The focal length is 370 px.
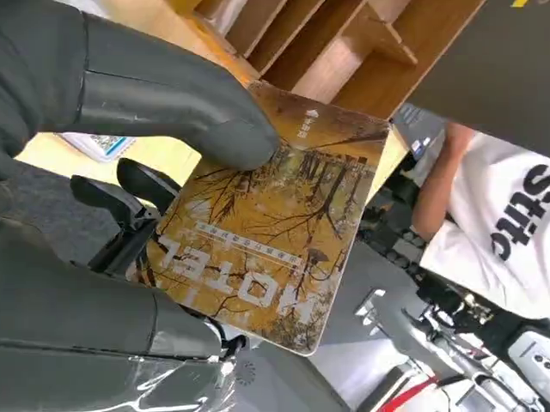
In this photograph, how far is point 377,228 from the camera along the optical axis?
238.5 cm

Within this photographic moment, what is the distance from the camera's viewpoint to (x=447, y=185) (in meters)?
0.953

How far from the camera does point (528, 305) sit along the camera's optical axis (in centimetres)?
90.0

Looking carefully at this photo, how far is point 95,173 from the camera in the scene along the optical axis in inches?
12.99

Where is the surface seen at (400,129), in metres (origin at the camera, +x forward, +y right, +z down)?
(0.612, 0.204, -0.126)

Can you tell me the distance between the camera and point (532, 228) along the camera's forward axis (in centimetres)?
87.3

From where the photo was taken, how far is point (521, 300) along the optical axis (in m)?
0.905

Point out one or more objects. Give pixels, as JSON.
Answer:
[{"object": "card", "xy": [275, 222]}]

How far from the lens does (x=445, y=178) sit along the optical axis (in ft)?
3.106

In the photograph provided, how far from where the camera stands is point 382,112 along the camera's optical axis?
329 mm
